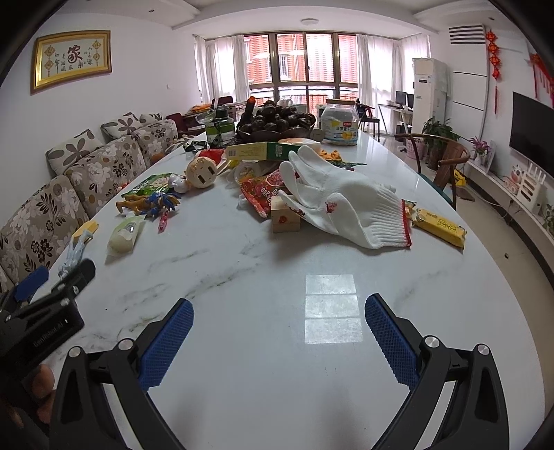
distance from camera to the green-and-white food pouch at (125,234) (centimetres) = 25.3
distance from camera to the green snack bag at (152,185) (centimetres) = 39.0
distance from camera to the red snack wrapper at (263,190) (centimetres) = 30.2
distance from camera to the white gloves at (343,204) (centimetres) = 22.9
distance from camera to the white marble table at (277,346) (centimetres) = 15.3
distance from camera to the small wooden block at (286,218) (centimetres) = 25.5
